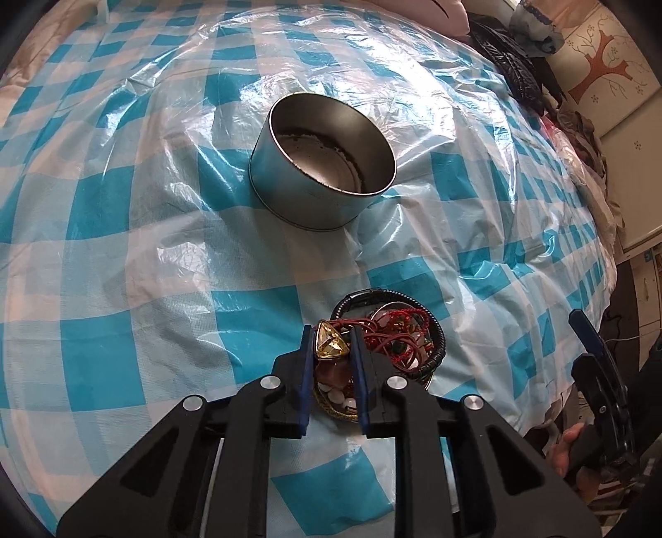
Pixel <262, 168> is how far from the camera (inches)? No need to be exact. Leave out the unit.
6
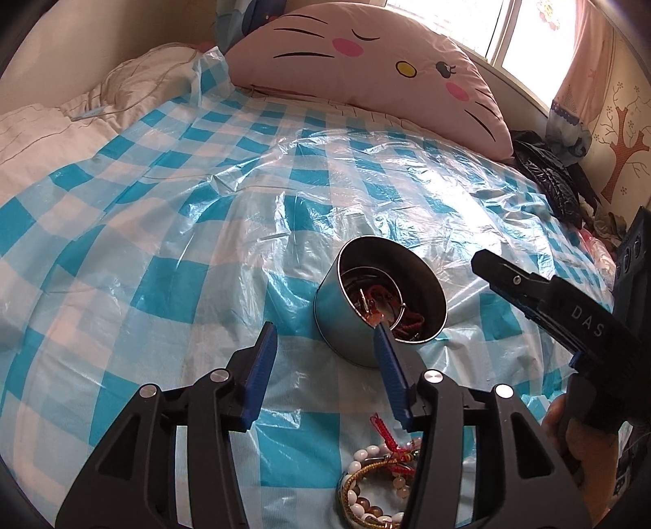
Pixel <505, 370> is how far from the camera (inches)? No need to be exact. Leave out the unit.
7
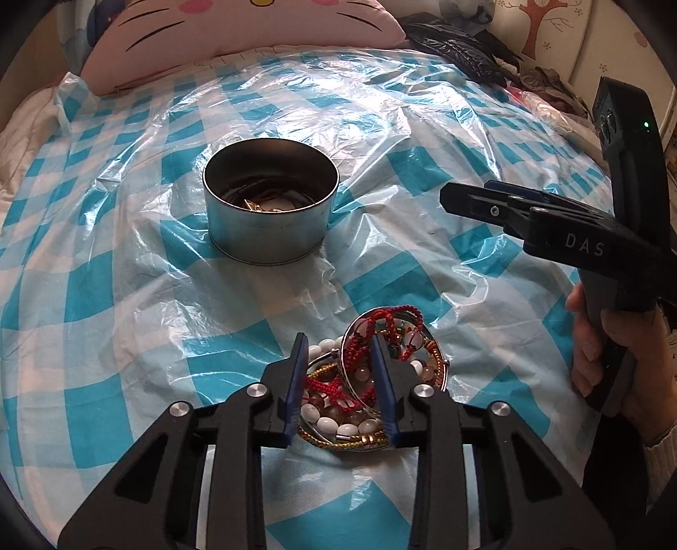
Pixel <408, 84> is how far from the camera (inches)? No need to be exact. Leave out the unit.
18
